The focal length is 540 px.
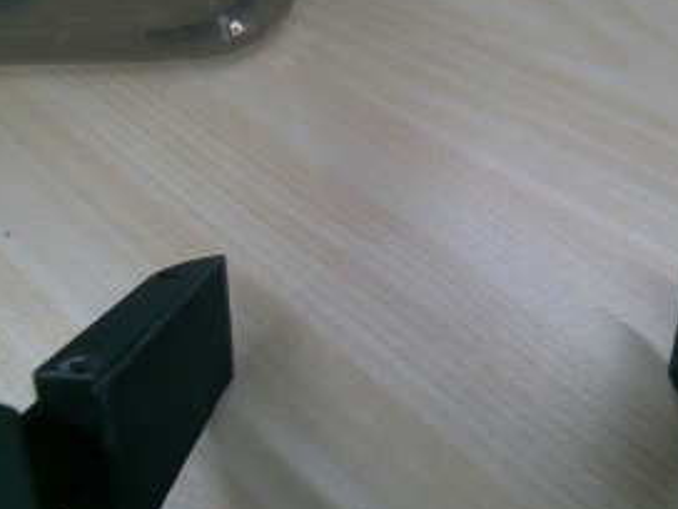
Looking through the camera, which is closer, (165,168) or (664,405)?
(664,405)

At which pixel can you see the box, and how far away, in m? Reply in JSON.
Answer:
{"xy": [120, 3], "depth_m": 0.152}

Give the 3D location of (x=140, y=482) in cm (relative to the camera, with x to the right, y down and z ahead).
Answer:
(-2.3, 2.7, 6.7)

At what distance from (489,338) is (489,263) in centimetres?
1.6

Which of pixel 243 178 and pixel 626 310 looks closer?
pixel 626 310

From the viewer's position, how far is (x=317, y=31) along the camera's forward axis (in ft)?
0.47

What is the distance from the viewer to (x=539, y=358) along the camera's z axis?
0.10 m

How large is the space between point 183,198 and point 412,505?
0.08 meters

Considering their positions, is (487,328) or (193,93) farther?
(193,93)

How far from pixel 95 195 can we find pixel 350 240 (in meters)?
0.06

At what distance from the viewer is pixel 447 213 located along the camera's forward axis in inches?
4.48

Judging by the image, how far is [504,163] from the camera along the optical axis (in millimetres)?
119

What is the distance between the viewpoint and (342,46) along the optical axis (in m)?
0.14

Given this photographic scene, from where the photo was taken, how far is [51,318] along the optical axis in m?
0.11

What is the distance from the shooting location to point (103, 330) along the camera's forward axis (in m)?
0.07

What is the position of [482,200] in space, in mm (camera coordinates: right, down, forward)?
(31, -12, 114)

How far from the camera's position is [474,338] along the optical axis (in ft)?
0.33

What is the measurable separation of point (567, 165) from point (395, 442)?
71 millimetres
